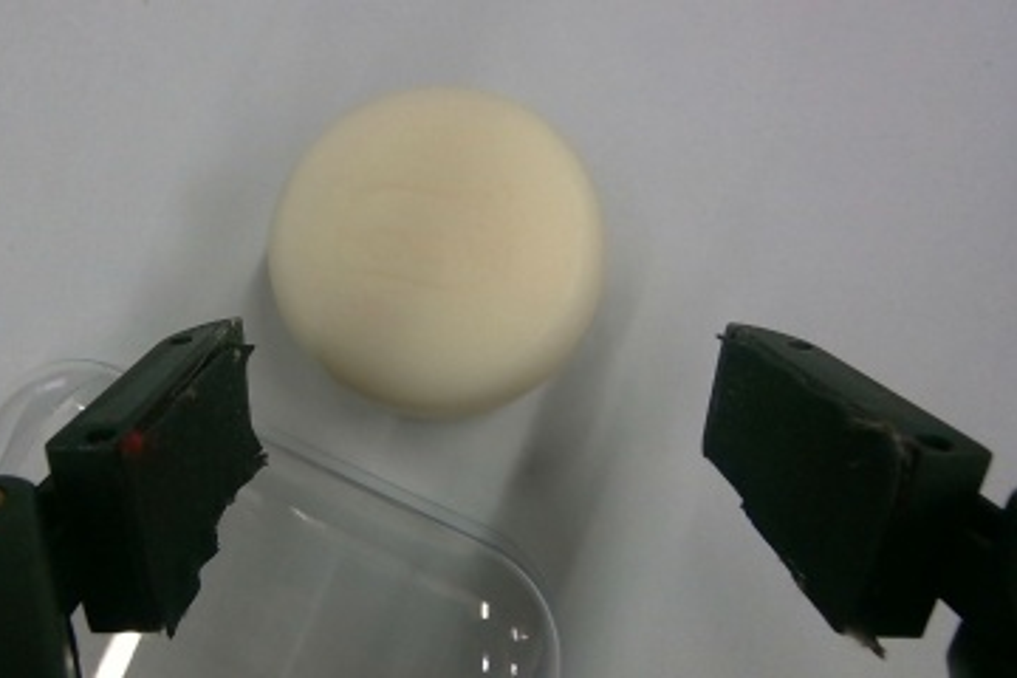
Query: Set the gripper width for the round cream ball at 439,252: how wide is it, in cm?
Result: about 6.4 cm
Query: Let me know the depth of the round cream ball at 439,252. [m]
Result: about 0.113 m
